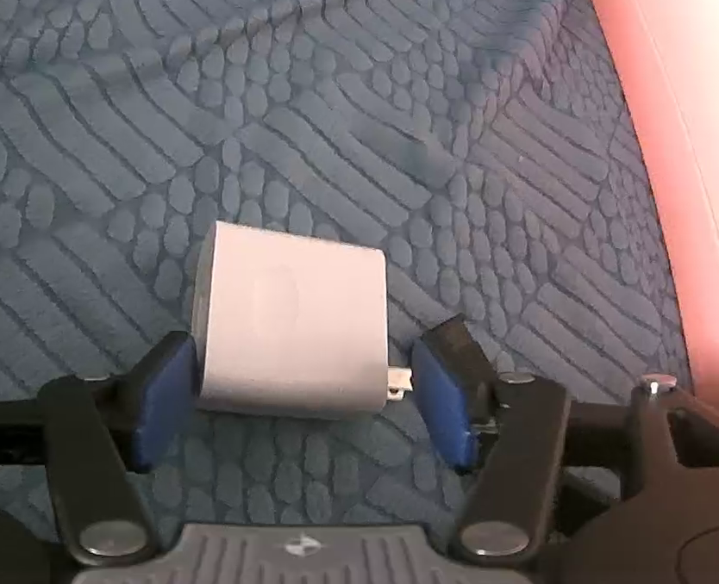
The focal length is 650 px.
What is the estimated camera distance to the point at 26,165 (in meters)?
0.160

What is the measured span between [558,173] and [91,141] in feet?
0.602

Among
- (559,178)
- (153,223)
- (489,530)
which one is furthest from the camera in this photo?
(559,178)

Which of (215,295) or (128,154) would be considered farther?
(128,154)

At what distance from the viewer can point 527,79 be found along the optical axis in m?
0.268

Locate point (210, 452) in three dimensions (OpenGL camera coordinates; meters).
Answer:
(-0.038, -0.043, -0.162)

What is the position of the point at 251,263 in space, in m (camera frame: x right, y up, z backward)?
(-0.025, 0.007, -0.147)

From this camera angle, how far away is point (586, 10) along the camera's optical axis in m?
0.327

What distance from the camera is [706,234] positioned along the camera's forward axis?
0.843ft

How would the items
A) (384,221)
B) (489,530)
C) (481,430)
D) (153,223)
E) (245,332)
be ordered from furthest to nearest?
1. (384,221)
2. (153,223)
3. (245,332)
4. (481,430)
5. (489,530)

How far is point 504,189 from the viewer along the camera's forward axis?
23.9cm

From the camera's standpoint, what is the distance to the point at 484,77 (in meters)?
0.251

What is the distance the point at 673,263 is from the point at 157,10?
0.803 ft

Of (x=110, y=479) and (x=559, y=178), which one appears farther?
(x=559, y=178)

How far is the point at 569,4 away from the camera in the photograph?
31.9 centimetres

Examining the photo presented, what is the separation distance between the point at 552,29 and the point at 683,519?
279 millimetres

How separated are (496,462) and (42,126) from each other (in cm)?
15.4

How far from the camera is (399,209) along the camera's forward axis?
21.3cm

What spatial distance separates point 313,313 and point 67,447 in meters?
0.077

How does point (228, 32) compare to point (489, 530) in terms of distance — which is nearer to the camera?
point (489, 530)

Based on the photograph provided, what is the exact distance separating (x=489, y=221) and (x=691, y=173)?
11.8 centimetres

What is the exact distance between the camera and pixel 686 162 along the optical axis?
10.64 inches

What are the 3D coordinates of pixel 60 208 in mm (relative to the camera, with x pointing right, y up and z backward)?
(-82, 22, -162)
